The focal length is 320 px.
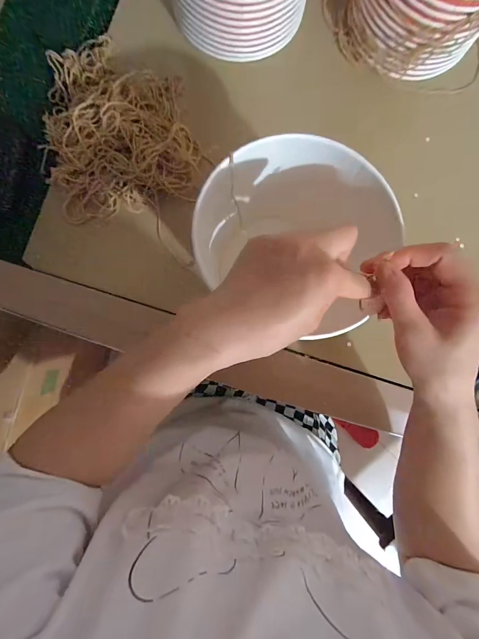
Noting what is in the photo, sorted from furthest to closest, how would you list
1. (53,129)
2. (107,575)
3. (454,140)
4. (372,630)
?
(454,140) → (53,129) → (372,630) → (107,575)

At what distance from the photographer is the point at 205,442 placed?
36.8 centimetres

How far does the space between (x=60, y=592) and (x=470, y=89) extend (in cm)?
64.0

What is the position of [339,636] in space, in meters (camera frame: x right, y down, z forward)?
(0.063, 0.199, 0.198)

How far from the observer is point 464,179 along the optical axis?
1.311ft

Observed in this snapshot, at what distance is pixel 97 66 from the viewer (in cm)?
37.2

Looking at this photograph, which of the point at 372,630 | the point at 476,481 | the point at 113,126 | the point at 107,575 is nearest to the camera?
the point at 107,575

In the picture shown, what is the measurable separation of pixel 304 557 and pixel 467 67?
0.585 meters

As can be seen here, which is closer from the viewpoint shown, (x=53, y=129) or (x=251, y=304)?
(x=251, y=304)

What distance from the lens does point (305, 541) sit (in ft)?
0.826

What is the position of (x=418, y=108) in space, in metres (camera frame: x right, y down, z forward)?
(0.226, -0.266, 0.398)

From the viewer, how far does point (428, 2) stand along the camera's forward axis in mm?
327

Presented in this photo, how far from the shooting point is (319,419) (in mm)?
556

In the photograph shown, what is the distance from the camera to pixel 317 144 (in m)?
0.255

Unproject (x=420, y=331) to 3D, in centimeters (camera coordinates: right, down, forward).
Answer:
(12.3, 0.8, 21.5)

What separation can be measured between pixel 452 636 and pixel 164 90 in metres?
0.565

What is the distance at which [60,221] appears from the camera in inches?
14.51

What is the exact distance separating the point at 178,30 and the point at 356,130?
26.1 centimetres

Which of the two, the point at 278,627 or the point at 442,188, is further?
the point at 442,188

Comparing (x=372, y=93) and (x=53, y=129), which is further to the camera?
(x=372, y=93)

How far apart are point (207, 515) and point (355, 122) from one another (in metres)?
0.496

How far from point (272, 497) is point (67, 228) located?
0.376 meters

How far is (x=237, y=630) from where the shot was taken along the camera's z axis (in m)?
0.178
